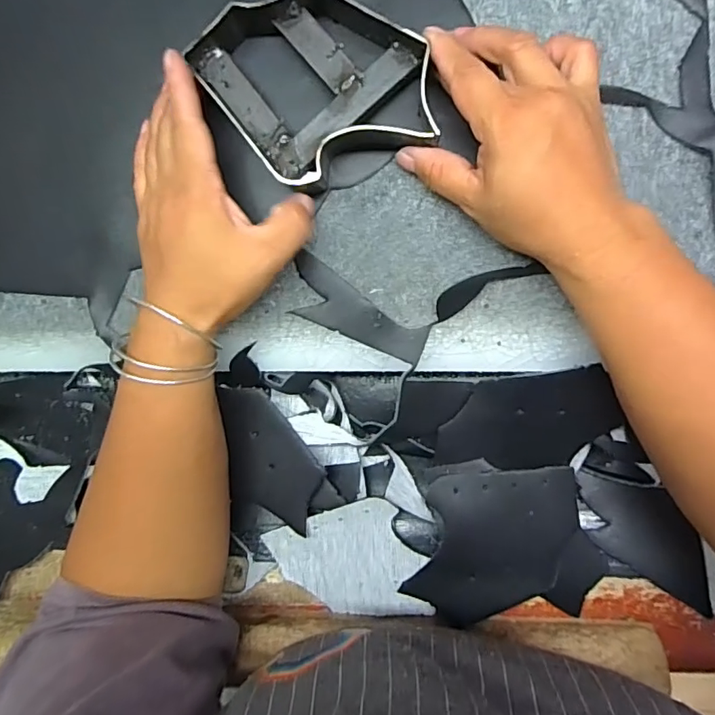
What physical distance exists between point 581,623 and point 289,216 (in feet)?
1.105

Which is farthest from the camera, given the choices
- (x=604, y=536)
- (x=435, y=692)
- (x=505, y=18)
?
(x=604, y=536)

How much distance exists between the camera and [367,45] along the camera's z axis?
0.306m

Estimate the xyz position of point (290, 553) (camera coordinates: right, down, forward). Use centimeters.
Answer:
(-4.9, 14.3, 36.3)

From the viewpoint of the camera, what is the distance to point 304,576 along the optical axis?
36.6 cm

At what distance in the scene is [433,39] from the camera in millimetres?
273

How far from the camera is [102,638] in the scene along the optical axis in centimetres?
26.4

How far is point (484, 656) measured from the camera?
0.825ft

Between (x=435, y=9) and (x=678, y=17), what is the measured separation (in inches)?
5.56

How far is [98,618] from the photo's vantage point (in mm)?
275

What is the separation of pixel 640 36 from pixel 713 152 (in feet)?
0.265

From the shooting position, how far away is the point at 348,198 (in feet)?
1.062

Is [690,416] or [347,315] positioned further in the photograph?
[347,315]

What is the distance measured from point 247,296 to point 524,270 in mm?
173

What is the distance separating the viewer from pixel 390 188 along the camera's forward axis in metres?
0.319

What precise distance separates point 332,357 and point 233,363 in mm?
69

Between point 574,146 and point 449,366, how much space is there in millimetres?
144

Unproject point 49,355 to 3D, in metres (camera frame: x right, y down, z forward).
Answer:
(-0.223, -0.001, 0.360)

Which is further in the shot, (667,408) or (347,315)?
(347,315)

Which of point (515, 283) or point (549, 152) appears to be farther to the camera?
point (515, 283)

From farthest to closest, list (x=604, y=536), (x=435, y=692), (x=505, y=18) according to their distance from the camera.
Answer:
(x=604, y=536) → (x=505, y=18) → (x=435, y=692)

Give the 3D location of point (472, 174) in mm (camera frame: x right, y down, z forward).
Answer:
(65, -104, 282)

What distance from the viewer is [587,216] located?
0.844ft
